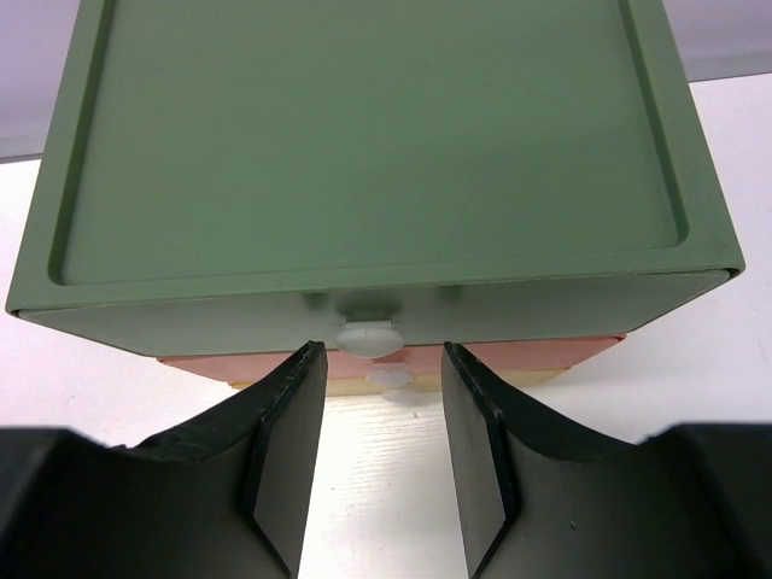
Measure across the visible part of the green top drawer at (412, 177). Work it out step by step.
Physical span ≈ 18.5 cm
Endpoints: (39, 177), (715, 177)
Span in the image = 715 - 39 = 676 px
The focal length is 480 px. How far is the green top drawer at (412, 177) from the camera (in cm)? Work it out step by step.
Distance = focal length · physical span / span in the image = 480 · 18.5 / 676 = 13.1 cm
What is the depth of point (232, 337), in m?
0.160
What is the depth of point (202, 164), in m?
0.136
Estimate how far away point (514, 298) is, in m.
0.127
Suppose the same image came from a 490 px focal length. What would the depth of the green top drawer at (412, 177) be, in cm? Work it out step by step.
Distance = focal length · physical span / span in the image = 490 · 18.5 / 676 = 13.4 cm
